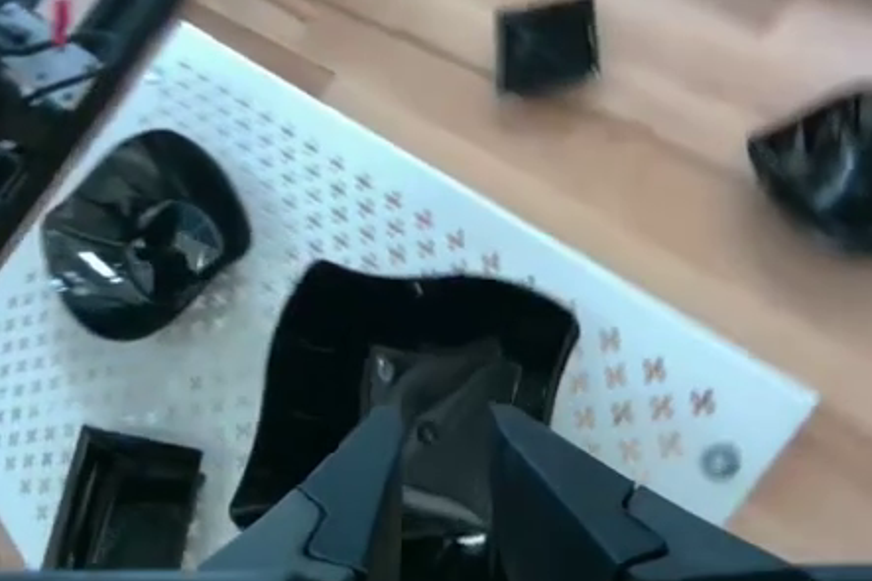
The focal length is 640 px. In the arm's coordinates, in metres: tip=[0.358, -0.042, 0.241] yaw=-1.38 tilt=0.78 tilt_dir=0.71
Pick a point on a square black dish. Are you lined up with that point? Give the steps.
Square black dish: at (132, 483)
Spot straight below the gripper: (634, 498)
Error right in the image ≈ -0.161 m
Error up in the image ≈ 0.001 m
Image right, in the arm's axes = (cos(yaw), sin(yaw)) = (cos(-1.38), sin(-1.38)) = (0.190, -0.982)
Image up, in the arm's axes = (-sin(yaw), cos(yaw)) = (0.982, 0.190)
Move = error right * image right + error up * image up = -0.161 * (0.190, -0.982) + 0.001 * (0.982, 0.190) = (-0.030, 0.158) m
Target = tip + move = (0.358, -0.042) + (-0.030, 0.158) = (0.328, 0.116) m
Distance to move = sqrt((-0.030)^2 + 0.158^2) = 0.161 m
Lined up (within 0.02 m)? 0.161 >= 0.02, so no
